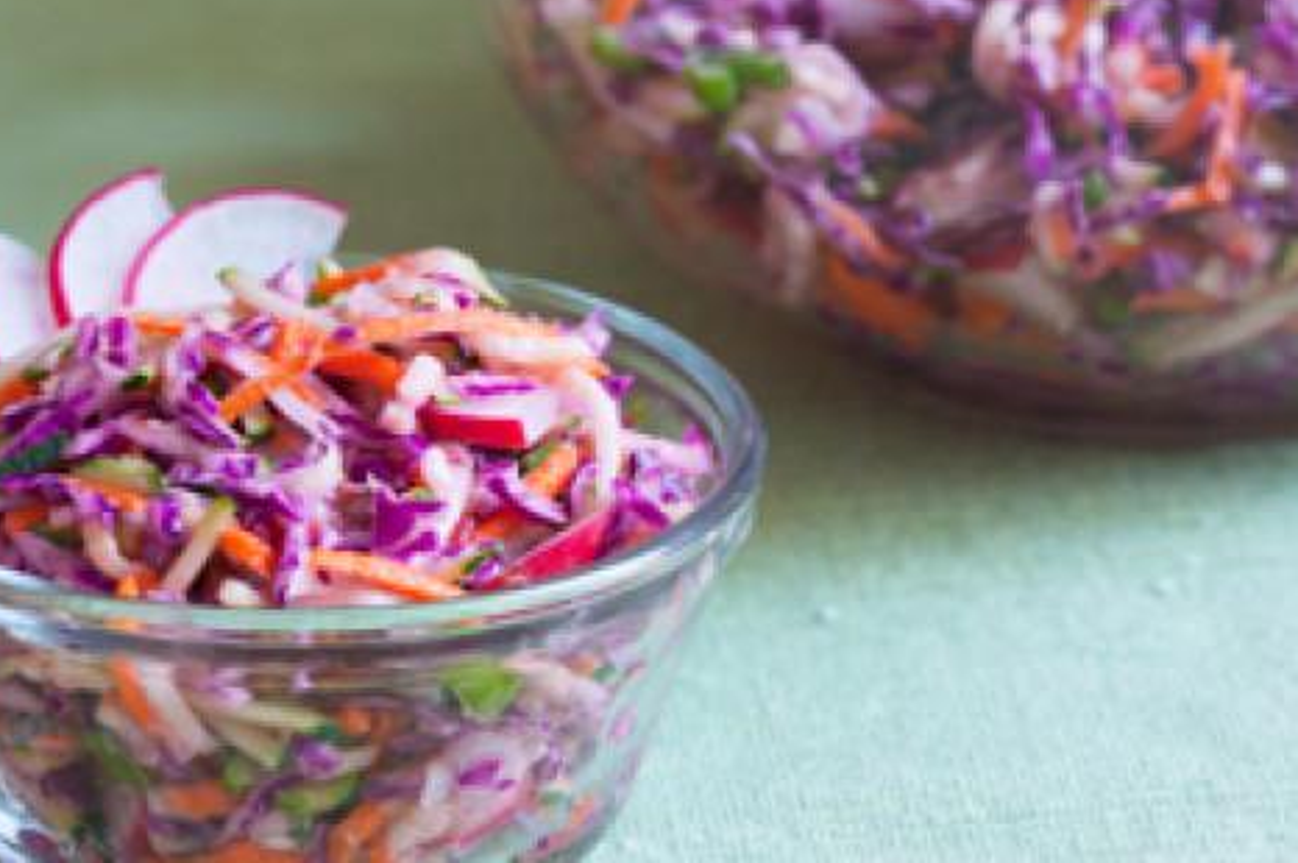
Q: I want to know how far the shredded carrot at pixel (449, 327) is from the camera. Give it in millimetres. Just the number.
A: 322
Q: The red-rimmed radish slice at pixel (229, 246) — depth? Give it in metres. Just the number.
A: 0.387
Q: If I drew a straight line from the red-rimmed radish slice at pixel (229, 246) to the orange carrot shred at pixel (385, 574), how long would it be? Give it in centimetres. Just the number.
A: 10.3
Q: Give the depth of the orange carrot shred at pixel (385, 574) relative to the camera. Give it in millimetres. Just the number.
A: 295
